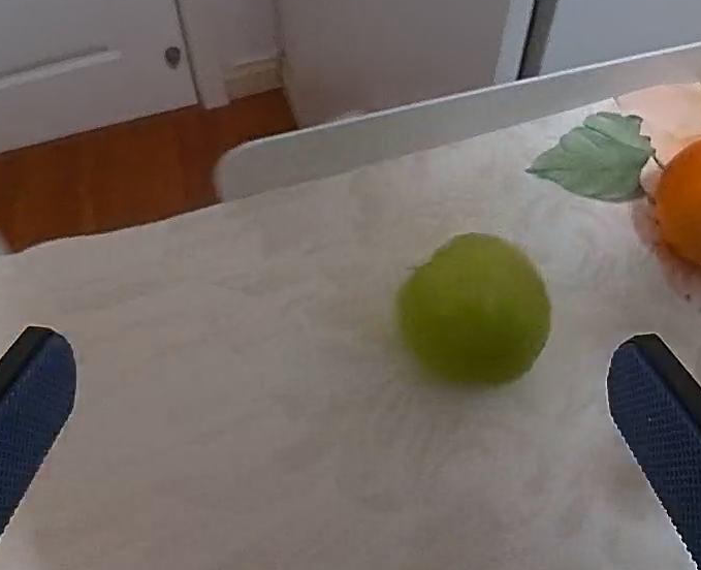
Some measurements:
Of the spot at (465,22) and the spot at (183,3), the shallower in depth is the spot at (465,22).
The depth of the spot at (264,80) exceeds that of the spot at (423,49) by 85.0 cm.
The spot at (49,373) has a depth from the camera of 10.1 cm.
The straight-line distance between the spot at (264,80) and the spot at (465,22) is 101.3 cm.
The spot at (669,296) lies at roughly 27.2 cm from the camera.
